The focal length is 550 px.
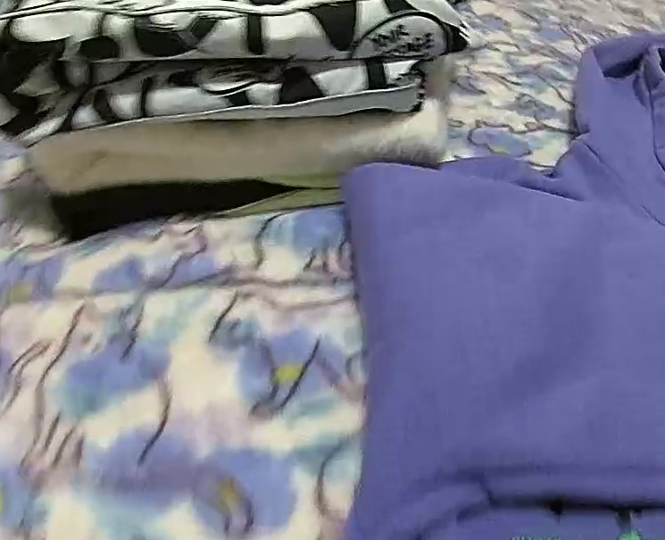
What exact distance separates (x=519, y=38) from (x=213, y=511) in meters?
0.554

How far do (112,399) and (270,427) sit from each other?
7.6 centimetres

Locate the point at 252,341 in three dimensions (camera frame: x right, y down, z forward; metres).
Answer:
(-0.037, 0.032, 0.252)

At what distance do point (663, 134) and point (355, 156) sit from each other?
0.797ft

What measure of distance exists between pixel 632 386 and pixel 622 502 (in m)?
0.052

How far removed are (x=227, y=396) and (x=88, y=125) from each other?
179mm

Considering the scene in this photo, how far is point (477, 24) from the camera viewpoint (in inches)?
22.23

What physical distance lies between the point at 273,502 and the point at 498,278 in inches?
5.42

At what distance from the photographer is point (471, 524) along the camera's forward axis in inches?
6.43

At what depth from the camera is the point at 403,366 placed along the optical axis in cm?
21.1

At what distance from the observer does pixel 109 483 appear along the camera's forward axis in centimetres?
19.7

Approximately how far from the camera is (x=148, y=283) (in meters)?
0.288

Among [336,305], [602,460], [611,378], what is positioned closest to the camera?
[602,460]

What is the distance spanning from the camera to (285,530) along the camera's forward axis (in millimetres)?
180

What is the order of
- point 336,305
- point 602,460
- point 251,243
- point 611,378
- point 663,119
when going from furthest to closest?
1. point 663,119
2. point 251,243
3. point 336,305
4. point 611,378
5. point 602,460

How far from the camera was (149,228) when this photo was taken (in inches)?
13.05

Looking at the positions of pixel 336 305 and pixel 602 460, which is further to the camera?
pixel 336 305

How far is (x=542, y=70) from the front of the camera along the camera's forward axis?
0.488m

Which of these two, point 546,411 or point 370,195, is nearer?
point 546,411

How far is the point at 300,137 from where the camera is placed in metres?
0.304

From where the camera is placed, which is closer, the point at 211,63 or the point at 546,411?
the point at 546,411

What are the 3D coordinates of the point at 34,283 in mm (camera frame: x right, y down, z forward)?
(-177, -3, 295)

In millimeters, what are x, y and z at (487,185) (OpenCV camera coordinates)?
(81, -48, 288)
